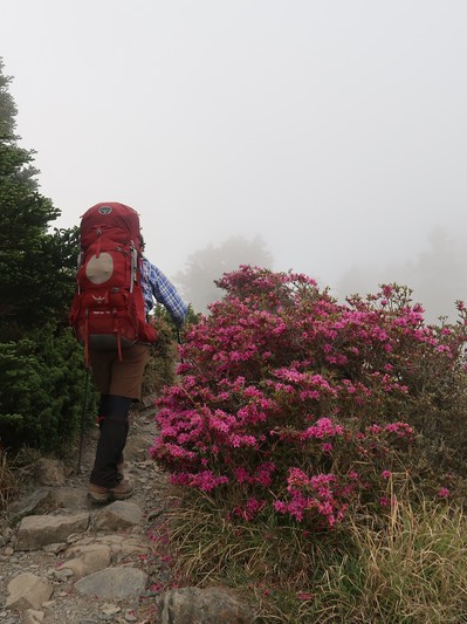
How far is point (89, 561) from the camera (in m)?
3.316
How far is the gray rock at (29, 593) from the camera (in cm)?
304.1
